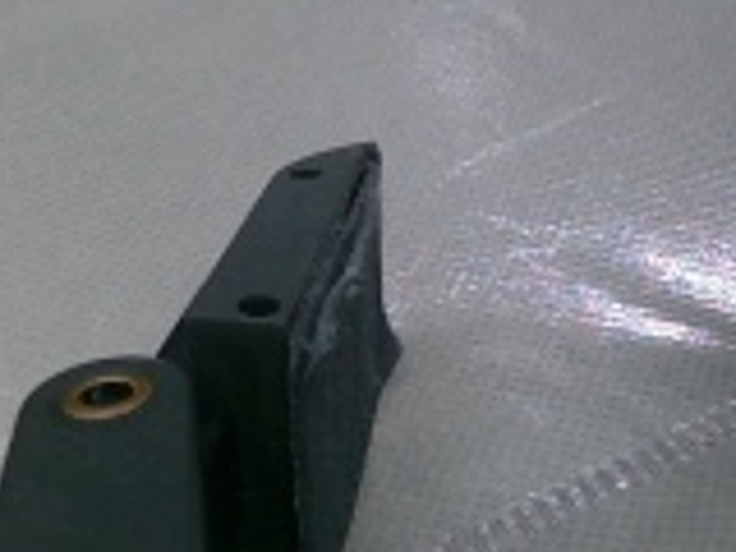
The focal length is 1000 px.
Query: The point at [57, 232] vs the point at [471, 540], which is nearer the lens?
Result: point at [471, 540]
Query: What is the true 3D distance from the point at [471, 540] to the point at [57, 232] (inches)?
Result: 3.2
Query: From where this photo was taken, how far away is the point at [609, 310] (inches)?
Result: 5.1
